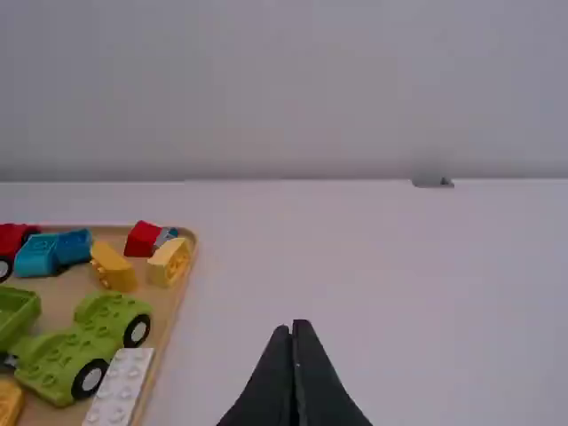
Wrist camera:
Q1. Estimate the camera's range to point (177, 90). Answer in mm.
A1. 512 mm

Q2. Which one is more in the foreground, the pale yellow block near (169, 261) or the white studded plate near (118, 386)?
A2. The white studded plate

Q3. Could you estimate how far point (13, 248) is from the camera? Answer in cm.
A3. 37.4 cm

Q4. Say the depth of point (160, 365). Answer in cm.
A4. 28.7 cm

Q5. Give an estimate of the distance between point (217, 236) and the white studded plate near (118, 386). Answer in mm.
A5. 209 mm

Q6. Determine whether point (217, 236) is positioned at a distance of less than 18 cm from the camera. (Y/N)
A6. N

